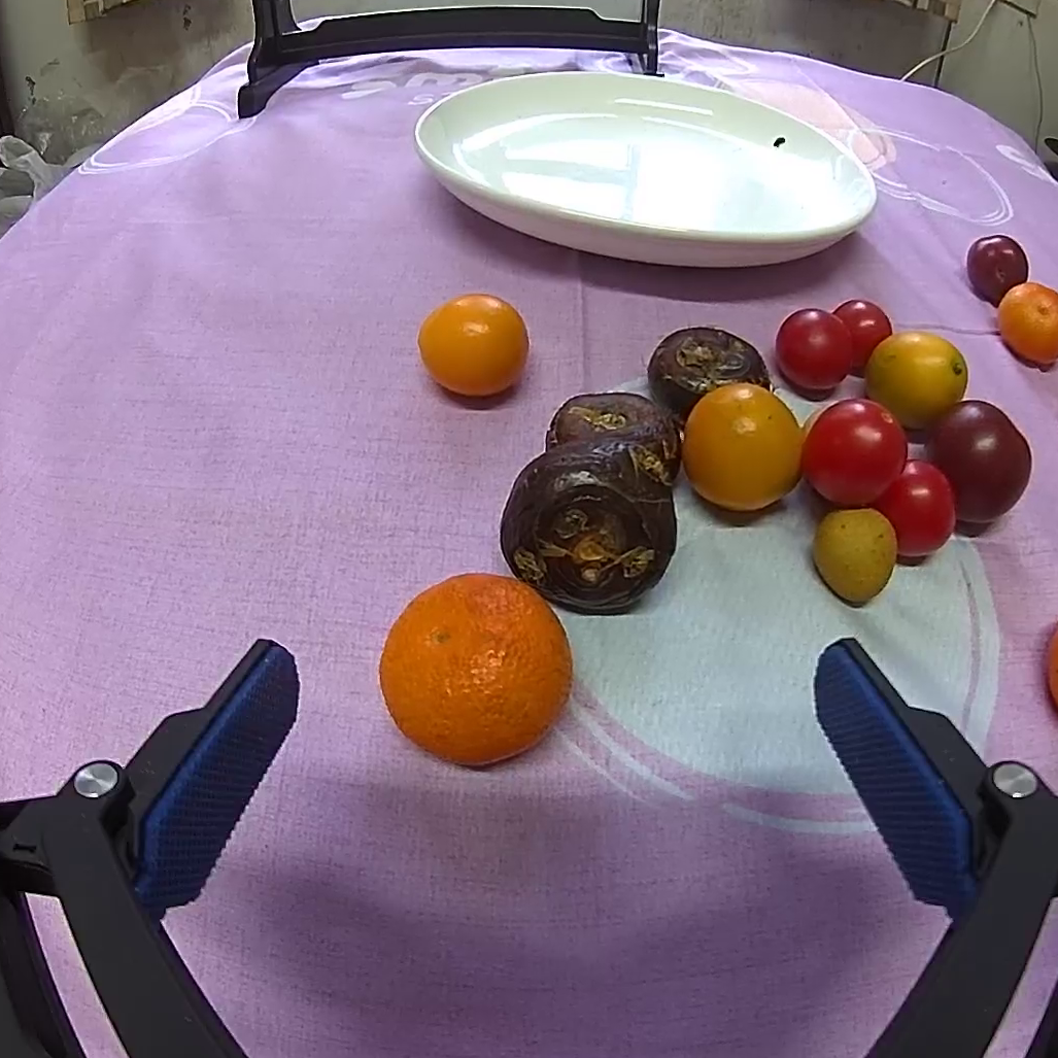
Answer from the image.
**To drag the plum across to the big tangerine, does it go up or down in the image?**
down

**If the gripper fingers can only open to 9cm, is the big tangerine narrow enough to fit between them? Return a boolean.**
true

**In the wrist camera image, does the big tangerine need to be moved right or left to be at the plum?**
right

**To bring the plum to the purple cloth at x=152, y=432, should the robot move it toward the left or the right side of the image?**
left

